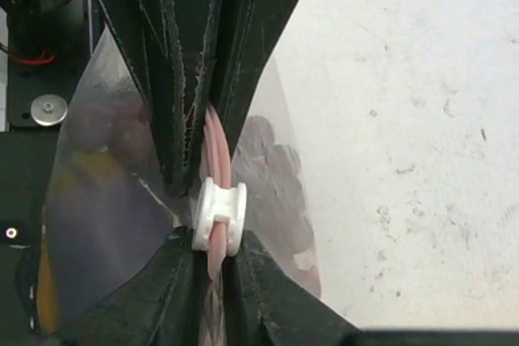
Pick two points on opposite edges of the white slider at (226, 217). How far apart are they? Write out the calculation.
Physical size ≈ 1.0 cm
Edges: (197, 213), (243, 220)
Apparent size = √((243 − 197)² + (220 − 213)²) = 47 px
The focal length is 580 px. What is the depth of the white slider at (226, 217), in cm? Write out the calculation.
Distance = focal length × physical size / apparent size = 580 × 1.0 / 47 = 12.3 cm
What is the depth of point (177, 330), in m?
0.10
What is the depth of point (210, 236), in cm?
12.6
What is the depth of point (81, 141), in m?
0.23
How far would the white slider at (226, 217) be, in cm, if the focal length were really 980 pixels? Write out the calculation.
Distance = focal length × physical size / apparent size = 980 × 1.0 / 47 = 20.9 cm
